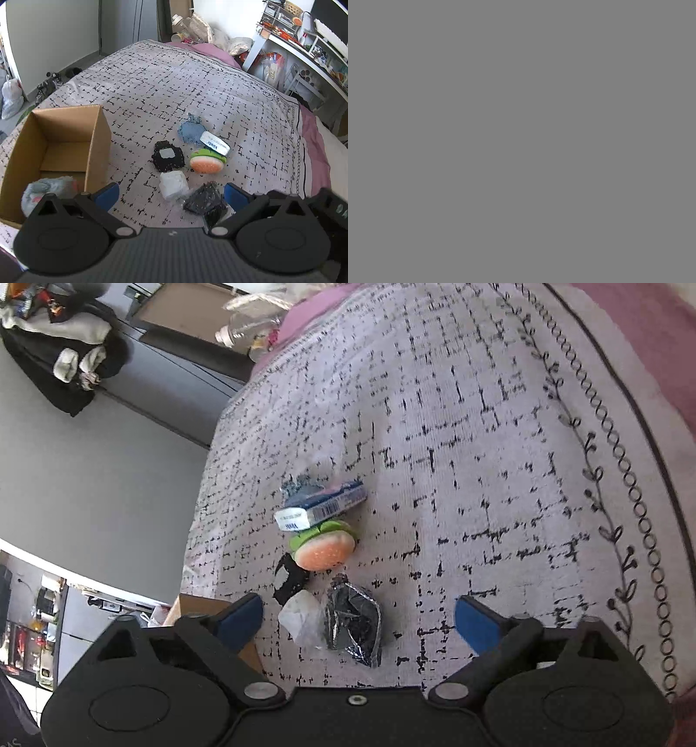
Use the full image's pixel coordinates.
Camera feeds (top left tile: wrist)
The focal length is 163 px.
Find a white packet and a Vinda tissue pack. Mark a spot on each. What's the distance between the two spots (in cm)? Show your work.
White packet: pixel (174, 185), depth ≈ 24.0 cm
Vinda tissue pack: pixel (215, 144), depth ≈ 25.9 cm
Offset across the image ≈ 9.2 cm
Depth offset = 25.9 − 24.0 = 1.9 cm
Distance = √(offset across the image² + depth offset²) = √(9.2² + 1.9²) = 9.4 cm
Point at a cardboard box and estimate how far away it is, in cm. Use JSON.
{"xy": [54, 148], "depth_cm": 27.4}
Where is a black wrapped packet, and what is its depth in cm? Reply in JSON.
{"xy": [207, 200], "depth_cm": 22.6}
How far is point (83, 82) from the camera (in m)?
0.403
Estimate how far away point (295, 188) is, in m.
0.308
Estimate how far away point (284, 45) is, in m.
0.457
